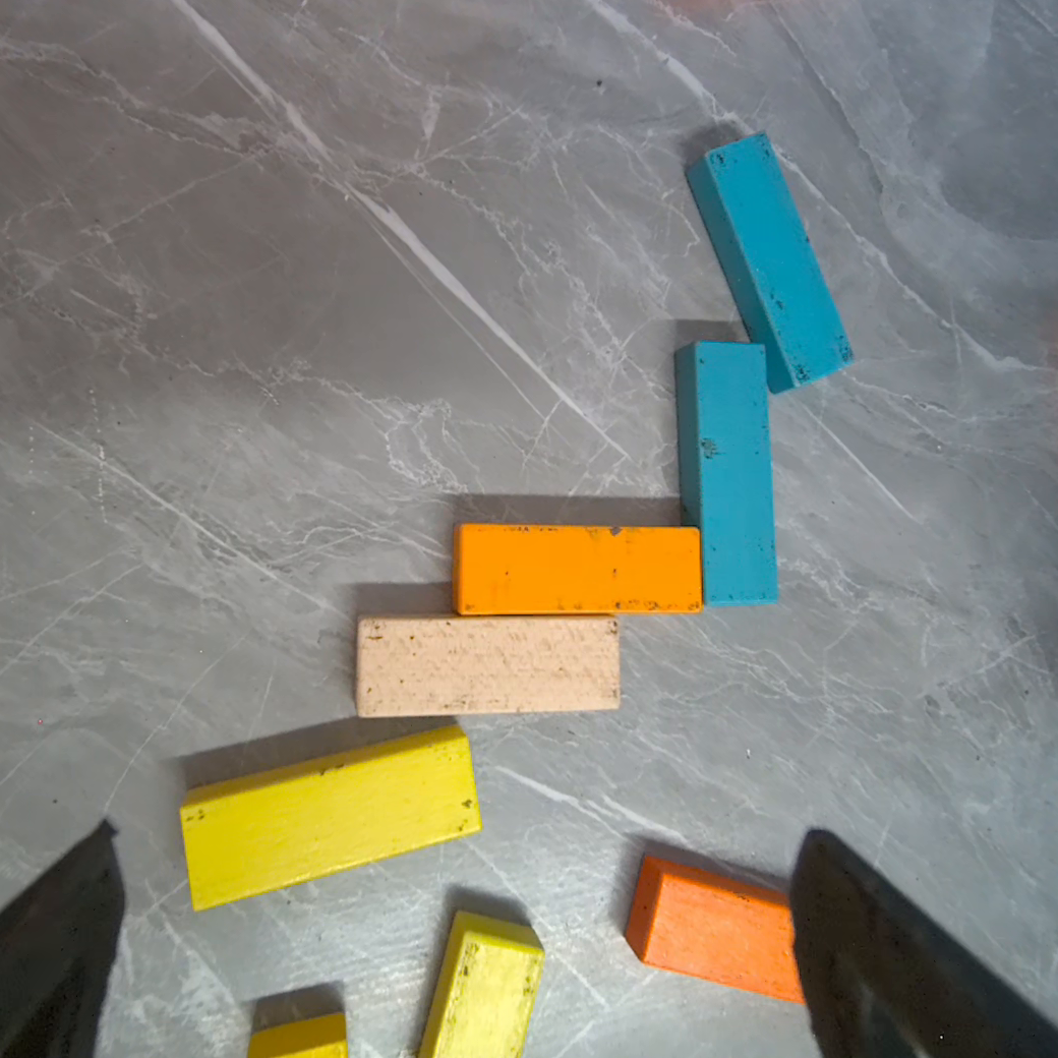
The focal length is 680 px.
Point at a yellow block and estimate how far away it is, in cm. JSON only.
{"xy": [284, 827], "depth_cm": 20.5}
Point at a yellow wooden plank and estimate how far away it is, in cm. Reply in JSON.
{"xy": [297, 1056], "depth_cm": 20.2}
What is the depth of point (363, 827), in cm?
20.9
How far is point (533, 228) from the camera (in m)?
0.25
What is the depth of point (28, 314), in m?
0.22
